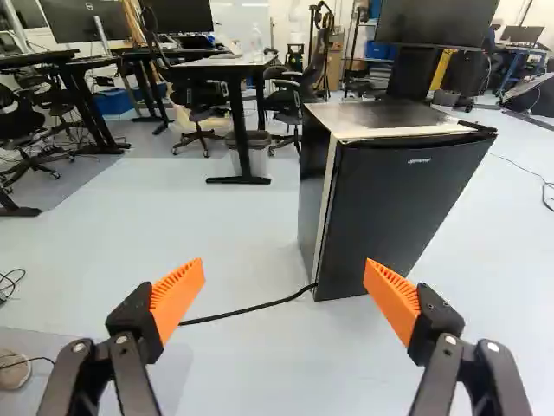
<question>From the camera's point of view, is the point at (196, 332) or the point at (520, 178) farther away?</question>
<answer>The farther one is the point at (520, 178).</answer>
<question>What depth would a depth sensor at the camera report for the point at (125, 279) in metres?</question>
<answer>Around 1.10 m.</answer>
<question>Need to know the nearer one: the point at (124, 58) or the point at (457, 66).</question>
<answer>the point at (124, 58)</answer>
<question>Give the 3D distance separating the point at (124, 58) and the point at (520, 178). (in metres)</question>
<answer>Roughly 4.04 m in a straight line.</answer>
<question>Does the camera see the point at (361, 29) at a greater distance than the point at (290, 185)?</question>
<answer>yes</answer>
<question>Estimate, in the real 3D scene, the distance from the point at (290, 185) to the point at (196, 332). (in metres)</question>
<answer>Straight line: 1.27 m.</answer>
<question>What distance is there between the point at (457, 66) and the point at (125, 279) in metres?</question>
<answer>It comes to 5.44 m.</answer>
